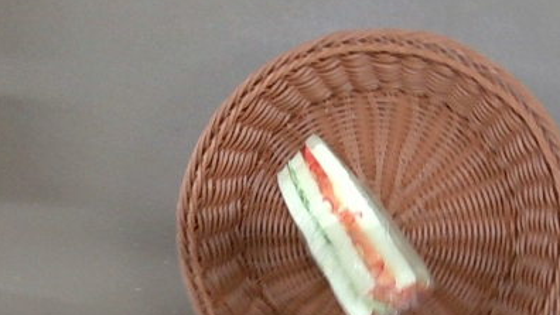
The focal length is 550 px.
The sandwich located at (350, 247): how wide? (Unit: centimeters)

Edge to edge, the sandwich located at (350, 247) spans 5.4 centimeters.

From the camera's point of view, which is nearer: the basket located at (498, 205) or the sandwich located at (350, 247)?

In this photo, of the basket located at (498, 205) and the sandwich located at (350, 247), the one closer to the camera is the sandwich.

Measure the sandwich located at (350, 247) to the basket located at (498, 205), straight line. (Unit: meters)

The real-world distance between the sandwich located at (350, 247) and the basket located at (498, 205) is approximately 0.144 meters.

